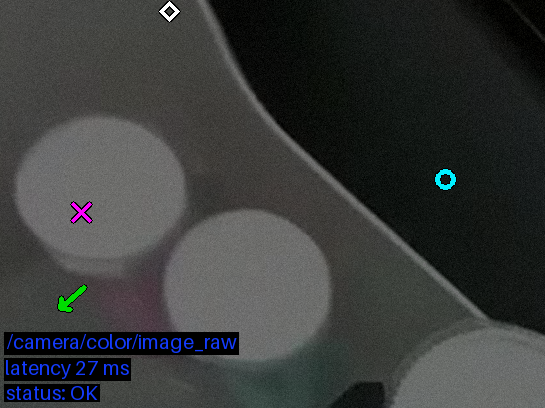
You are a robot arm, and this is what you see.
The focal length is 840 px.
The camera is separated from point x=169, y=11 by 16.6 cm.
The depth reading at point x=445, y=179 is 22.8 cm.
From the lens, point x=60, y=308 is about 21.3 cm away.
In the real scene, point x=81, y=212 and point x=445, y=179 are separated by 11.1 cm, point to point.
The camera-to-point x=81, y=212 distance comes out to 15.2 cm.
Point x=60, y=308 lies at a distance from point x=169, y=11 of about 8.4 cm.
